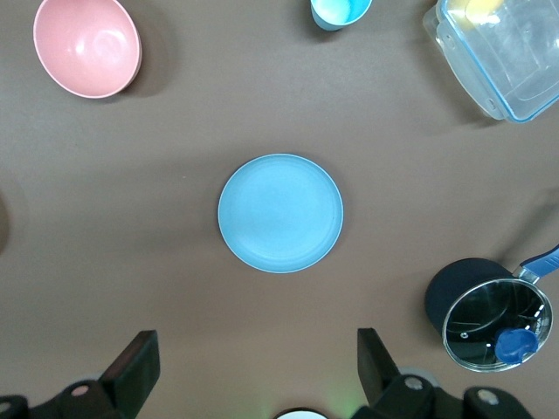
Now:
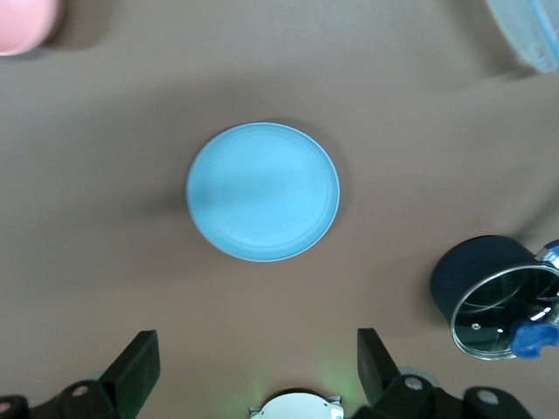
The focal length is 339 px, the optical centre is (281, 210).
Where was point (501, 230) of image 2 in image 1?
[484, 253]
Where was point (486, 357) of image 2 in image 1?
[476, 369]
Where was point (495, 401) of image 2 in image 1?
on the gripper
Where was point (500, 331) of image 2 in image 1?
[488, 345]
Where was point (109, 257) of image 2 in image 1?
[144, 266]
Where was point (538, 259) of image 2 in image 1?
[515, 275]
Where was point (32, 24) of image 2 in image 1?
[116, 78]
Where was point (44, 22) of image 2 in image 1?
[125, 76]
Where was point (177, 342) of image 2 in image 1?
[194, 352]
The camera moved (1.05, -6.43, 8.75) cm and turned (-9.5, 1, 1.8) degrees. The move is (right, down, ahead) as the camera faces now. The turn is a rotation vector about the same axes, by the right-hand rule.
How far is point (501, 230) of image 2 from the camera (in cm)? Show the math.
Match in image 1: (484, 253)
Lens distortion: small
Without the rotation = (484, 253) rotated by (9.5, -1, -1.8) degrees = (475, 190)
Disparity in y = 190 - 230 = -40 px
Pixels from centre = 190 - 210 = -20 px
Depth = (focal length * move down - pixels from centre * move ahead) / disparity = (339 * (-6.43) - (-20) * 8.75) / (-40) = (-2179.77 - (-175)) / (-40) = -2004.77 / (-40) = 50.1 cm
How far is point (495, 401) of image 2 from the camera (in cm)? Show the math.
Match in image 1: it moves with the camera, so can't triangulate
Depth by eye ≈ 9.2 cm
